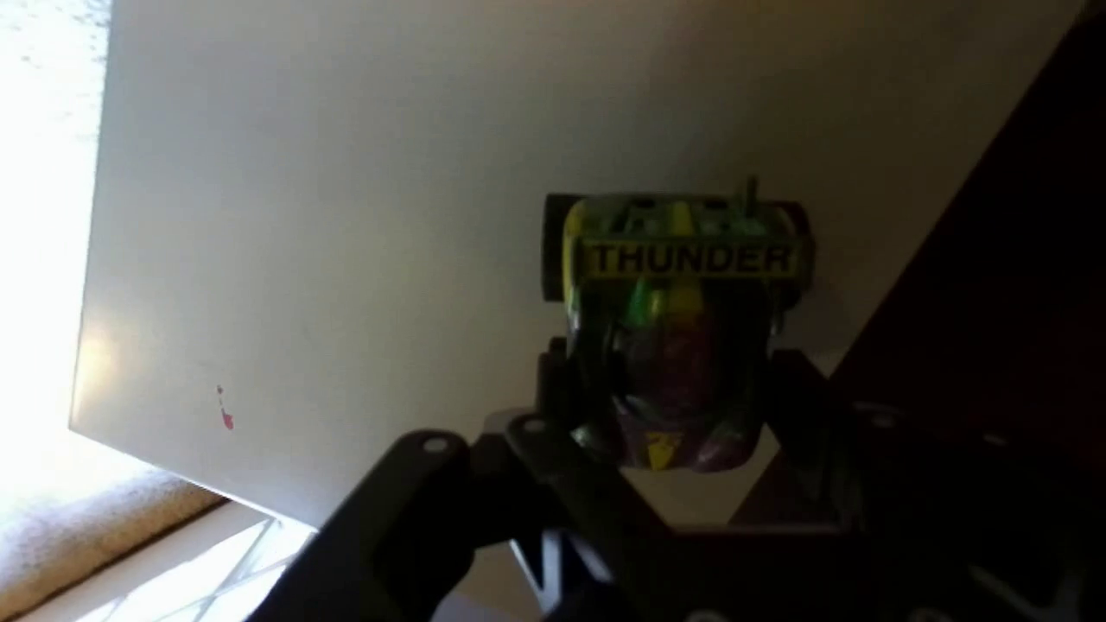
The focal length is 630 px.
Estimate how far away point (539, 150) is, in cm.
19.9
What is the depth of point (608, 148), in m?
0.197
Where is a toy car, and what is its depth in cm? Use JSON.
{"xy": [674, 269], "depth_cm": 14.3}
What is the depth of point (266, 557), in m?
0.866
